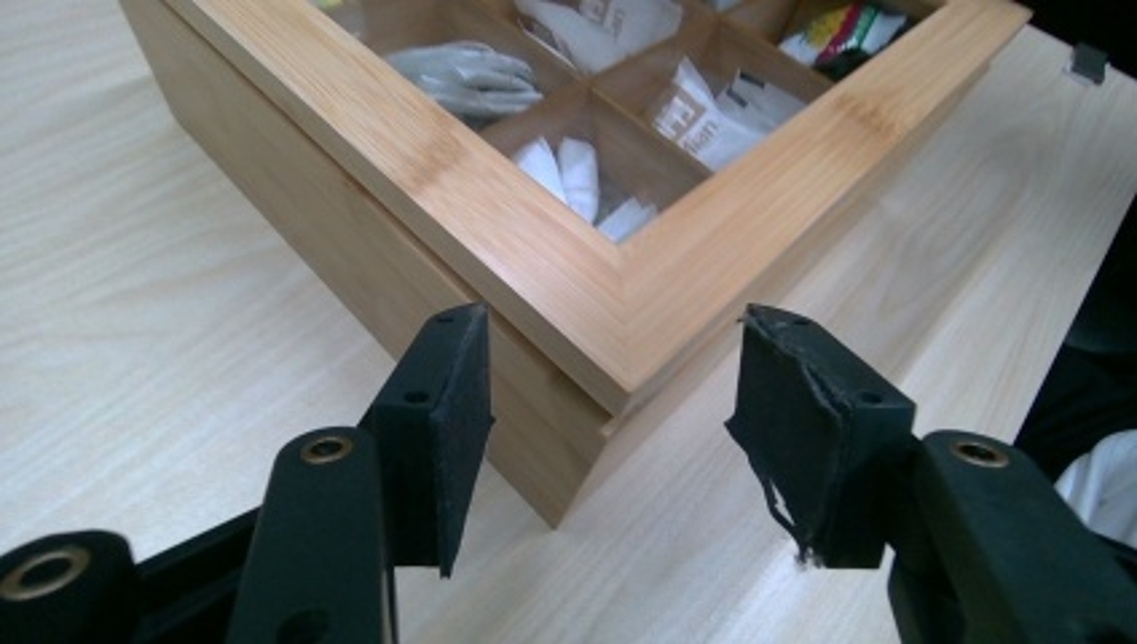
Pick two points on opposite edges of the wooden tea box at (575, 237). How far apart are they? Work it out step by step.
Physical span ≈ 12.6 cm
Edge pixels: (575, 71), (575, 500)
Apparent span = 500 − 71 = 429 px
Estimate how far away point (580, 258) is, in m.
0.117
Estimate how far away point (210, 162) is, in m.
0.233
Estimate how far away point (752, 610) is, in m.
0.172
